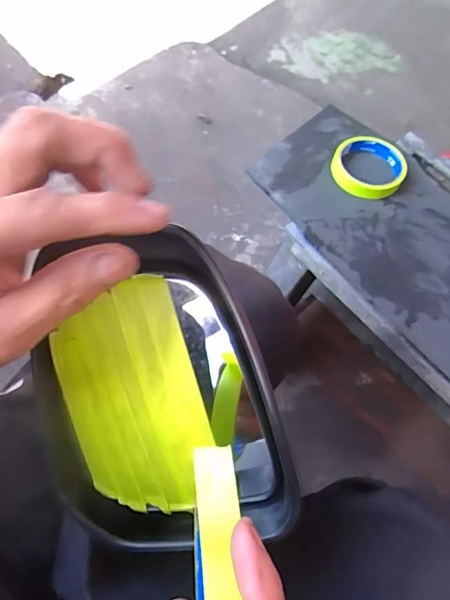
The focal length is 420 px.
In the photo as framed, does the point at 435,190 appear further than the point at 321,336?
No

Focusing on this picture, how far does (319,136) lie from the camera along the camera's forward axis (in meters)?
0.583

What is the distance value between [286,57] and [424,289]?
0.970m

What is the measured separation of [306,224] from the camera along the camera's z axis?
1.619 ft

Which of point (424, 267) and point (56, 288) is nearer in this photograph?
point (56, 288)

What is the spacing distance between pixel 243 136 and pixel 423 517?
0.883 m

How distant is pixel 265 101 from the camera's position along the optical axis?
1037 mm

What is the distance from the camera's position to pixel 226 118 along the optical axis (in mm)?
1016

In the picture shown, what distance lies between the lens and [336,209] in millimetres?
510

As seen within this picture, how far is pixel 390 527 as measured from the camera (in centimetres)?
31.3

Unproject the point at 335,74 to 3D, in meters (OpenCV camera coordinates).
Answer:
(0.300, -0.614, 1.148)

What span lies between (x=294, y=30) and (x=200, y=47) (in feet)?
1.001

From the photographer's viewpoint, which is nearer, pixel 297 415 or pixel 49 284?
pixel 49 284

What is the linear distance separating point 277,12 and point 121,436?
4.449 ft

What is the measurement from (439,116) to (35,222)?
1.275 metres

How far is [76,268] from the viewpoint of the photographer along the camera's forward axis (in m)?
0.181

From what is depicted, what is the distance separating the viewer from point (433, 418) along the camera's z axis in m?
0.732

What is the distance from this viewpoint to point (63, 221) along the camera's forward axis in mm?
160

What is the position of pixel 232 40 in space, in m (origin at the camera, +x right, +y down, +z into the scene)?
(0.023, -0.762, 1.235)

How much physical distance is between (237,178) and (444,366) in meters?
0.634

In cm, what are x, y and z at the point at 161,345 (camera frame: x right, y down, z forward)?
(-3.8, 2.7, 24.9)

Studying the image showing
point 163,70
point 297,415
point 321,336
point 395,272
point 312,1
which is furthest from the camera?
point 312,1

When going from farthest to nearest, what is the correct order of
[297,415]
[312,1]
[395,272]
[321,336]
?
[312,1]
[321,336]
[297,415]
[395,272]
